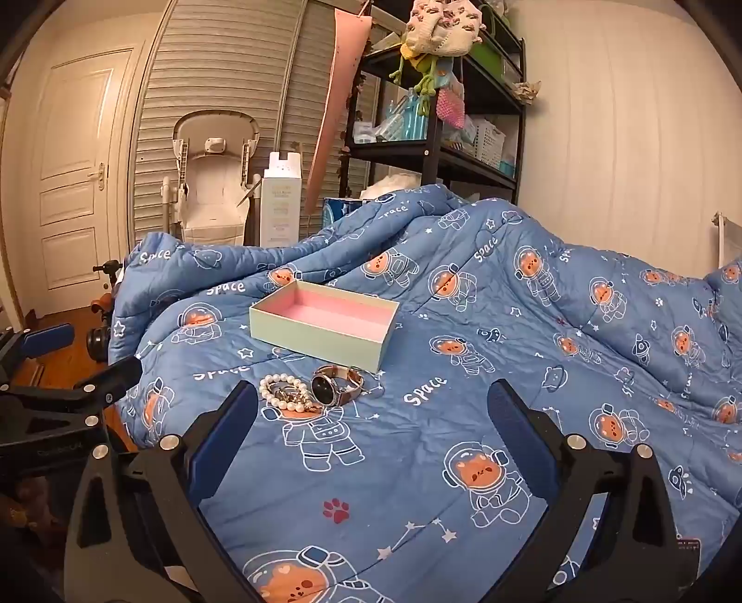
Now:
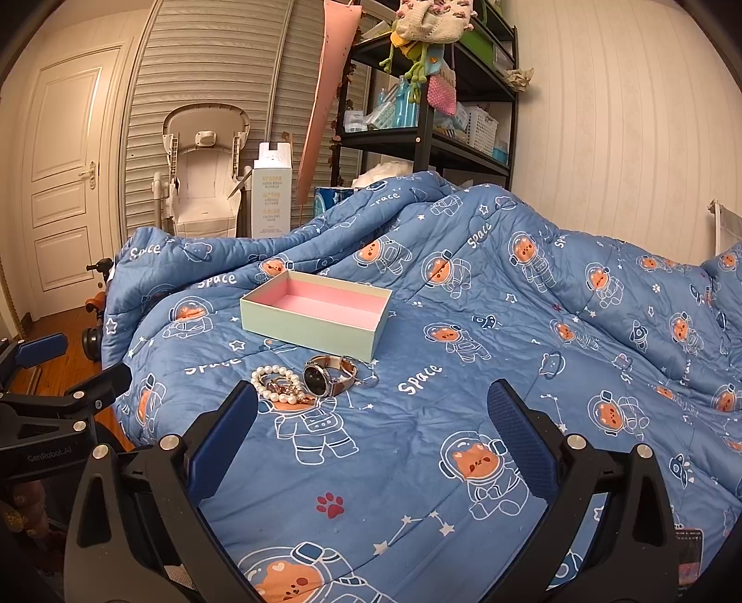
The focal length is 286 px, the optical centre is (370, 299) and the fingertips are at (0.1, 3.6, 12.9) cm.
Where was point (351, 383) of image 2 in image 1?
[358, 393]
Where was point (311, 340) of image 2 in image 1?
[319, 350]
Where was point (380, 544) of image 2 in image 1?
[384, 549]
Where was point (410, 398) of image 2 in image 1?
[415, 408]
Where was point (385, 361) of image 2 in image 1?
[391, 372]
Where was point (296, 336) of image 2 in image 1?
[304, 345]
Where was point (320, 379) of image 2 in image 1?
[328, 388]
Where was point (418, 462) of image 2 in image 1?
[423, 470]
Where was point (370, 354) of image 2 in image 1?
[376, 365]
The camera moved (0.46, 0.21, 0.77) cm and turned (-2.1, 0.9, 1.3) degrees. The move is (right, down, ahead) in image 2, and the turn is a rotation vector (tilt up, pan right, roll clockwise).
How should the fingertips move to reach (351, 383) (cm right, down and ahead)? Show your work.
In image 1: (358, 393)
Lens distortion: small
Without the rotation = (358, 393) rotated by (2.1, -0.9, -1.3) degrees = (356, 382)
Shift in x = 356 - 351 = 5 px, too small to triangulate
Estimated depth: about 32.1 cm
Right of the camera: about -2.2 cm
Down from the camera: about 9.8 cm
Offset = (right, down, depth) - fingertips = (-2.2, 9.8, 32.1) - (0.1, 3.6, 12.9) = (-2.3, 6.2, 19.2) cm
Between the fingers? no
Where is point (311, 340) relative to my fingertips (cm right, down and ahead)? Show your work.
In image 1: (319, 350)
Lens distortion: small
Without the rotation = (319, 350) rotated by (2.1, -0.9, -1.3) degrees = (316, 341)
Shift in x = 316 - 311 = 5 px, too small to triangulate
Estimated depth: about 37.5 cm
Right of the camera: about -7.9 cm
Down from the camera: about 5.6 cm
Offset = (right, down, depth) - fingertips = (-7.9, 5.6, 37.5) - (0.1, 3.6, 12.9) = (-8.0, 2.0, 24.6) cm
Between the fingers? no
